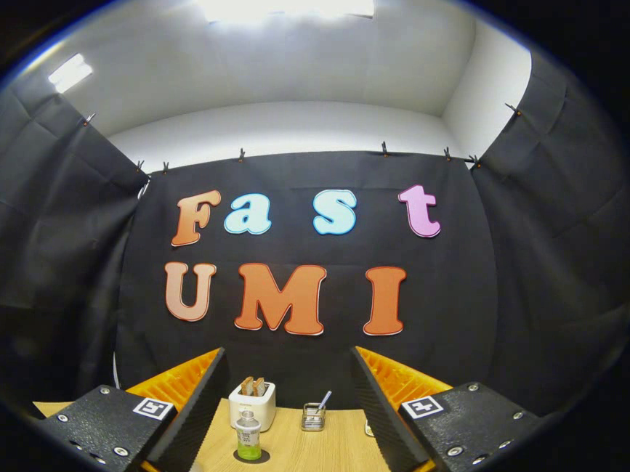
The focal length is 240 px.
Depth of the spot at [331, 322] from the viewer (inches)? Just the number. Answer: 31.5
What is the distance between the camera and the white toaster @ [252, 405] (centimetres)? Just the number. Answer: 47.5
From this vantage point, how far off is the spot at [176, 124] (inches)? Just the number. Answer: 86.9
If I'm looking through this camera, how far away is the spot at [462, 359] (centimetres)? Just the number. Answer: 67.9
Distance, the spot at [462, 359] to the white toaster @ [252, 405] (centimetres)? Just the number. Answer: 78.6
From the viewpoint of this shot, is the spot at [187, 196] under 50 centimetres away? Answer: nope
